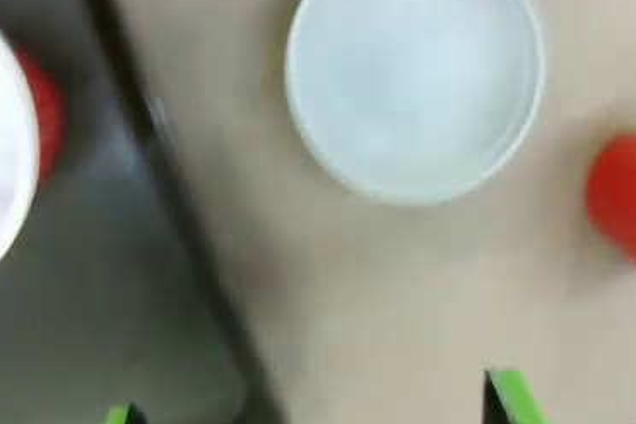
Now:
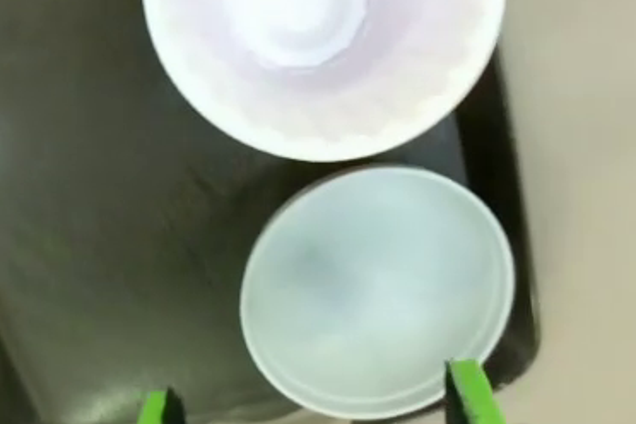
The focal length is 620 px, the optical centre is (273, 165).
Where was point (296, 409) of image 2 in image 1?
out of view
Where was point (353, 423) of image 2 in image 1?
out of view
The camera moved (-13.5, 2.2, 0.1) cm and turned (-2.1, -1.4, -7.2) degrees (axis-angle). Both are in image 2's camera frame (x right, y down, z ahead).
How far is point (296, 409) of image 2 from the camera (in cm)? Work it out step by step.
In image 1: out of view, so can't triangulate
Depth by eye: about 32.0 cm
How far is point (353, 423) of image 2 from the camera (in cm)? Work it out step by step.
In image 1: out of view, so can't triangulate
Depth by eye: about 33.1 cm
